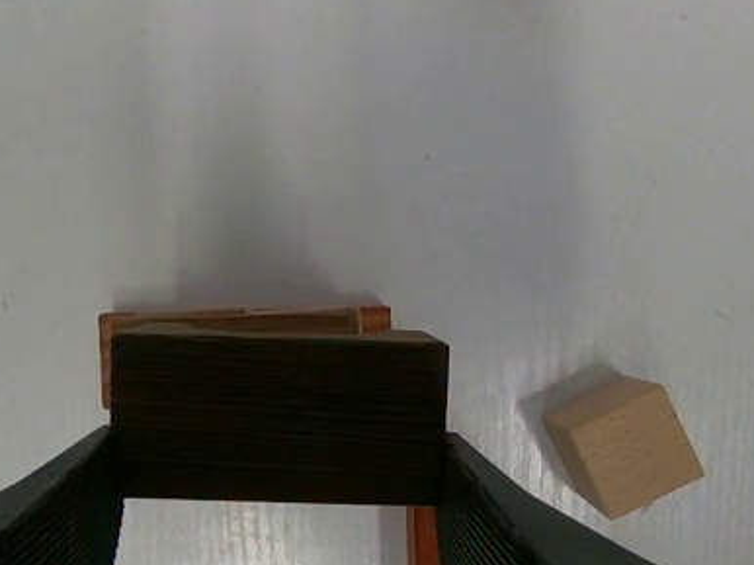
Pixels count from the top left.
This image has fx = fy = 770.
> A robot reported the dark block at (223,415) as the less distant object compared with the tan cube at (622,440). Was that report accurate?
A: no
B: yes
B
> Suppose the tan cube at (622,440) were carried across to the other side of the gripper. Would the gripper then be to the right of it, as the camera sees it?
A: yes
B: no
A
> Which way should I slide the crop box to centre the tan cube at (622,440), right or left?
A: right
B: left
A
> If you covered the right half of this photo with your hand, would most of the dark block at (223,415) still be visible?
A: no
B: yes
B
